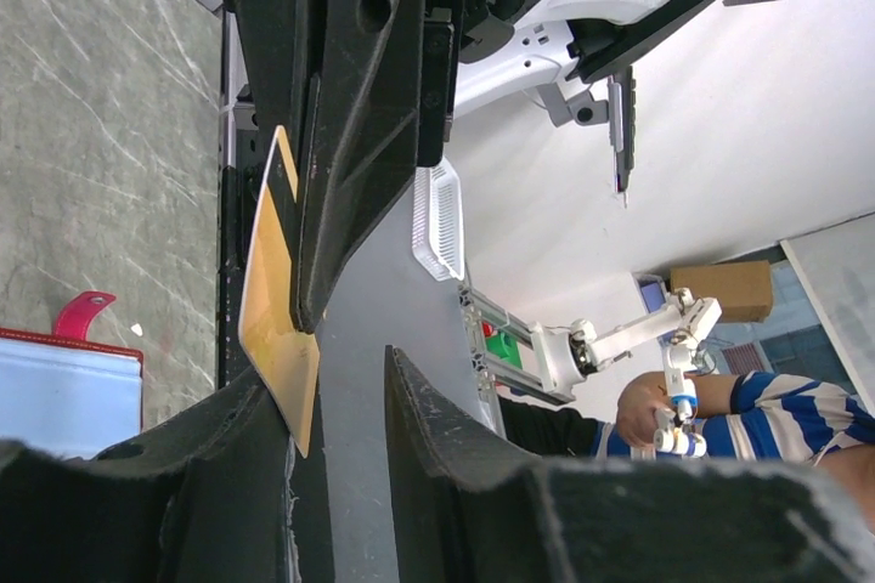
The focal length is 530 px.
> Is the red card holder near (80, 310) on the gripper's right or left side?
left
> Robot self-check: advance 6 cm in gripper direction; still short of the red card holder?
Yes.
